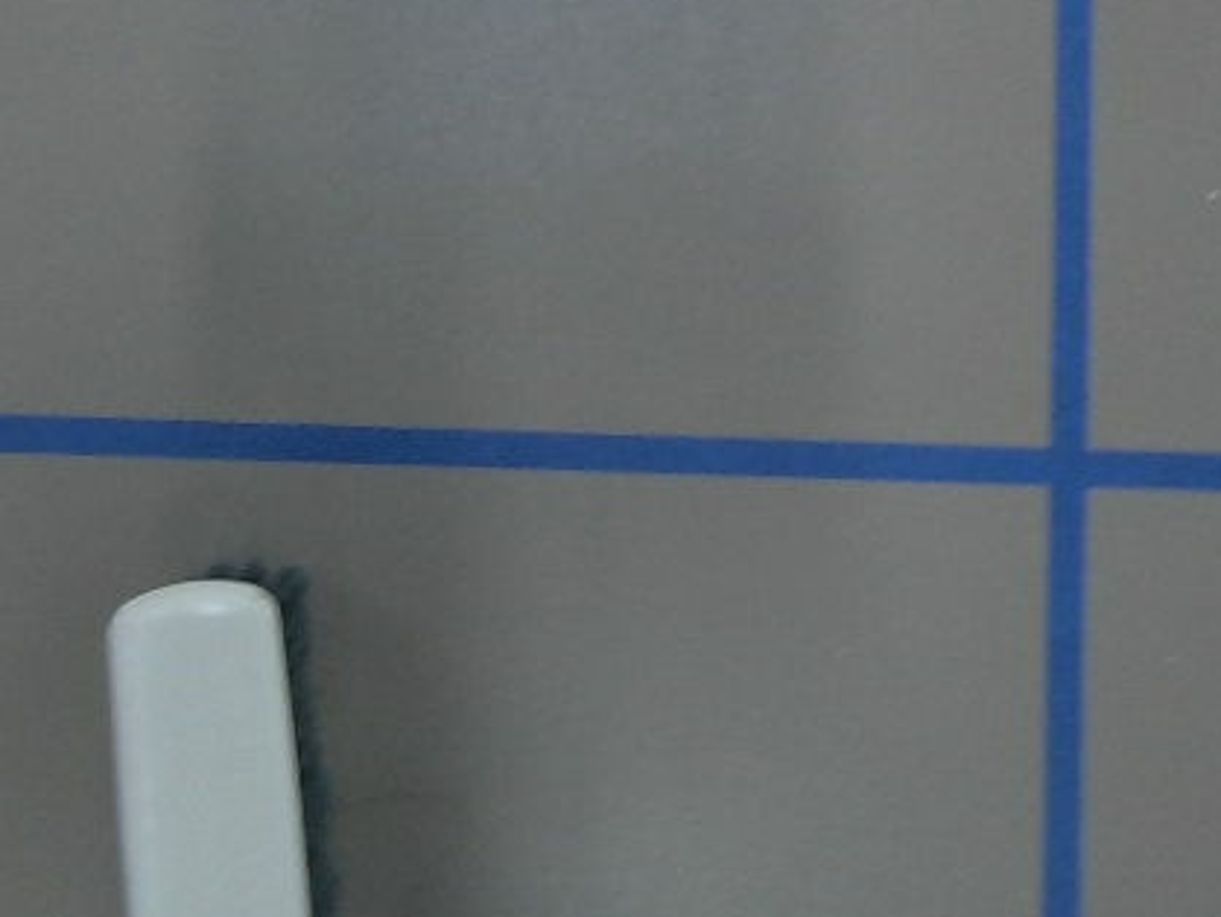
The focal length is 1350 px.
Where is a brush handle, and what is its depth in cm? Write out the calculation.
Position in the image: (217, 880)
Opposite edges: (124, 839), (299, 825)
Span in the image = √((299 − 124)² + (839 − 825)²) = 176 px
Physical span ≈ 3.8 cm
Depth = focal length × physical span / span in the image = 1350 × 3.8 / 176 = 29.1 cm
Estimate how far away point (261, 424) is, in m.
0.355
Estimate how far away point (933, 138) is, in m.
0.362
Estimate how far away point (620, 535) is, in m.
0.354
